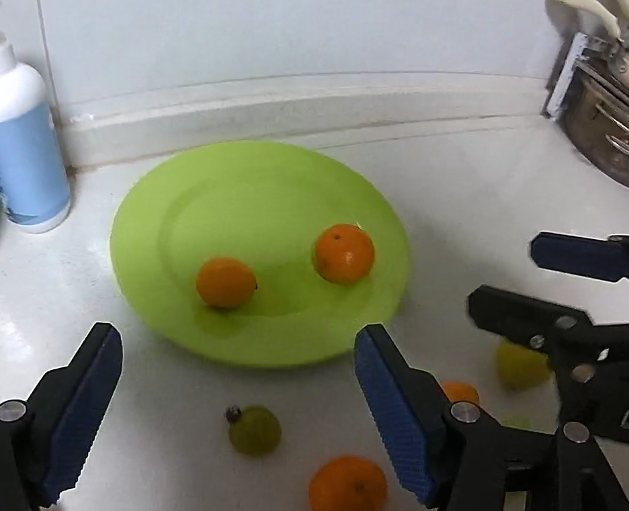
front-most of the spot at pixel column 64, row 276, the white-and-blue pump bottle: the white-and-blue pump bottle
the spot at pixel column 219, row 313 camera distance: 0.258 m
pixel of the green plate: column 216, row 198
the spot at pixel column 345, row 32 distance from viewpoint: 0.374 m
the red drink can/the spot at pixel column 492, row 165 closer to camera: can't see any red drink can
